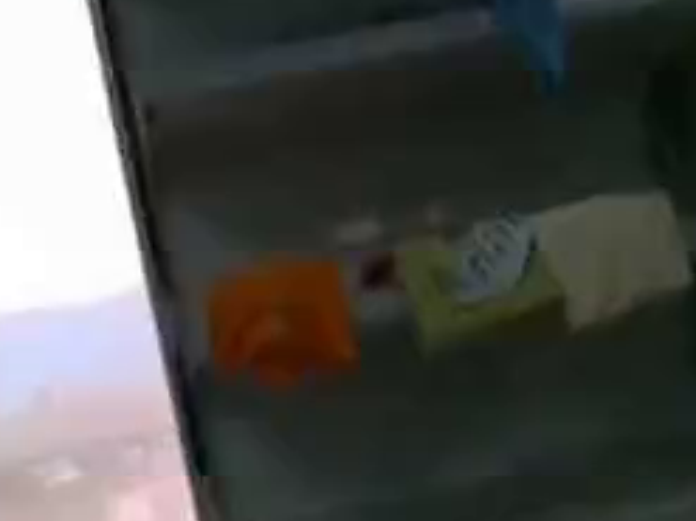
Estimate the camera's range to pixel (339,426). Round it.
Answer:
62 inches.
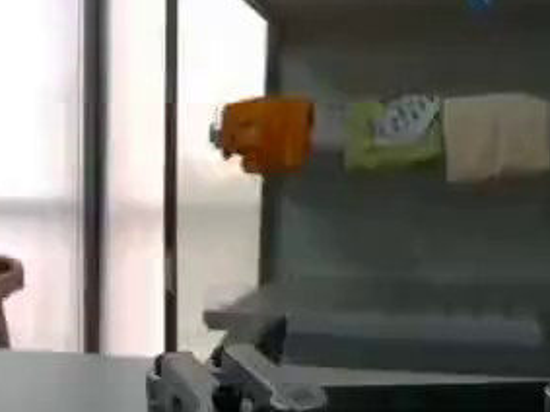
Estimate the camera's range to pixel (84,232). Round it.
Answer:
86 inches.
